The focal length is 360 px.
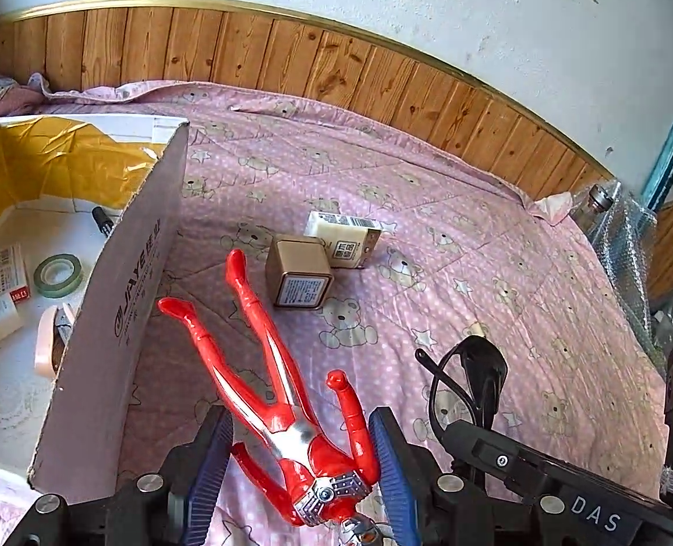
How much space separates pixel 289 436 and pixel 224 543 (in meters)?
0.138

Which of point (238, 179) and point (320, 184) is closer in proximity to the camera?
point (238, 179)

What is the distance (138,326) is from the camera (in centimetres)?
22.2

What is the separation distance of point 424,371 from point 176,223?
283 millimetres

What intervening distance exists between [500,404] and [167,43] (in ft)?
2.515

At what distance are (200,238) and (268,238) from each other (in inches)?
2.92

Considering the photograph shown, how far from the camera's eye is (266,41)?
0.554m

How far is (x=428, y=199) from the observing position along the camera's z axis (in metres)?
0.611

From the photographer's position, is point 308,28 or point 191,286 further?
point 308,28

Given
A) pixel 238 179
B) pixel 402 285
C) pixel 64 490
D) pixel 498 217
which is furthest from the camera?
pixel 498 217

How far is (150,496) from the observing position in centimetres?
6.0

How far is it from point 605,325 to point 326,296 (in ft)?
1.971

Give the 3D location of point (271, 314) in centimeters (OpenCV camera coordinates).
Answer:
(-5.8, 3.7, 31.0)

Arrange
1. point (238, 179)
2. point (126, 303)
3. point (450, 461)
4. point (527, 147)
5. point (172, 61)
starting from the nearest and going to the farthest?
point (126, 303) < point (450, 461) < point (238, 179) < point (172, 61) < point (527, 147)

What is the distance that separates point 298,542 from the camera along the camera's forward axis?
178mm

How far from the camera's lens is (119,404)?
0.179 m

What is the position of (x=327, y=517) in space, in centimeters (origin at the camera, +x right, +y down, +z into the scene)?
(-0.1, 7.1, 8.7)

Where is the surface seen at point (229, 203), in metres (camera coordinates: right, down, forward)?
(-0.126, -0.085, 0.410)

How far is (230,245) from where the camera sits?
360mm

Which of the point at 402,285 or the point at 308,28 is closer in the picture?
the point at 402,285

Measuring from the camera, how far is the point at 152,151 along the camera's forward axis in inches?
11.68

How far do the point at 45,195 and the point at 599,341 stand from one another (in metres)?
0.848

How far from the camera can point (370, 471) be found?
9.5cm
